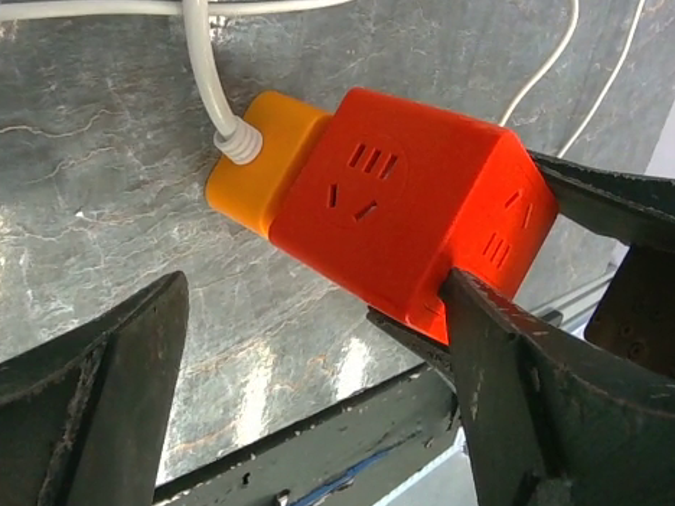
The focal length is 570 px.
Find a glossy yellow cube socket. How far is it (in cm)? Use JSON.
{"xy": [247, 192], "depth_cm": 19.0}
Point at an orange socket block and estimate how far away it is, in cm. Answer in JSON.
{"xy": [407, 192], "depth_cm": 15.6}
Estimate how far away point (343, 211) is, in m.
0.165
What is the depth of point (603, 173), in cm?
16.7
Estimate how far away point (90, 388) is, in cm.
8.6
